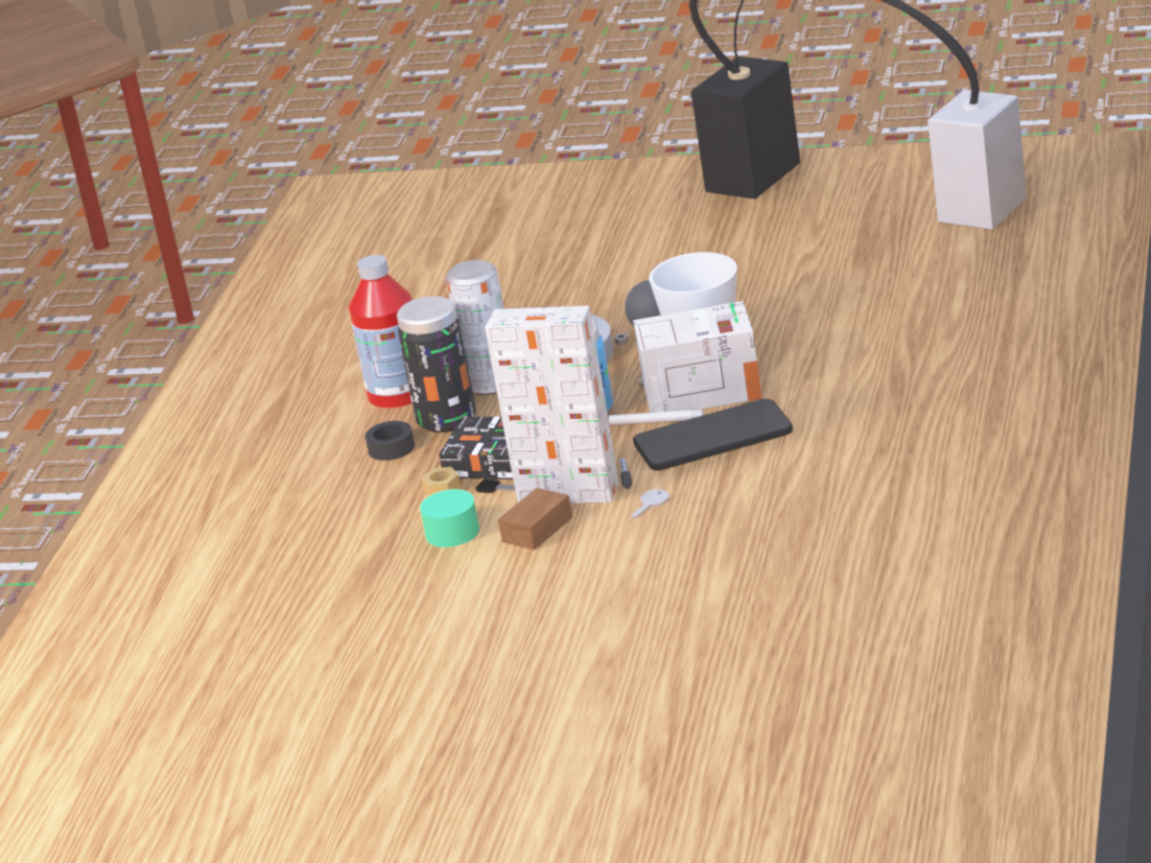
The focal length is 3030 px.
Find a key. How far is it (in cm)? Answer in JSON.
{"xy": [493, 486], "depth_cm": 295.8}
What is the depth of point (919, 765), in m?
2.460
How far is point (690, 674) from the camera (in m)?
2.626
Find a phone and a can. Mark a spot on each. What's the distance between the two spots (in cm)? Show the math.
Phone: at (712, 434), depth ≈ 297.2 cm
Can: at (474, 314), depth ≈ 308.2 cm
Gap across the image ≈ 26.6 cm
Depth gap = 308.2 − 297.2 = 11.0 cm
Distance = √(gap across the image² + depth gap²) = √(26.6² + 11.0²) = 28.8 cm
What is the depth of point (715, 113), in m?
3.419
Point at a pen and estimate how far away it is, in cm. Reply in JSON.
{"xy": [653, 417], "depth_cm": 302.2}
